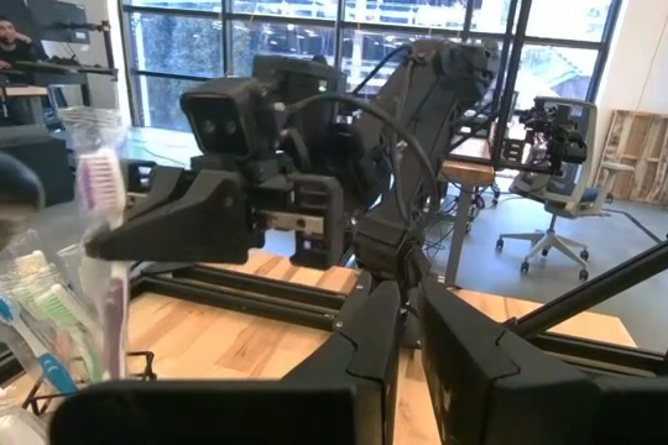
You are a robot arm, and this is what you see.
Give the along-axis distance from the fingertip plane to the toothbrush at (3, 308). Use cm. 12.4 cm or so.
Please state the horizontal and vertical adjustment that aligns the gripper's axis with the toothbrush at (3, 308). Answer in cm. Move the gripper 24.9 cm left and 8.1 cm down.
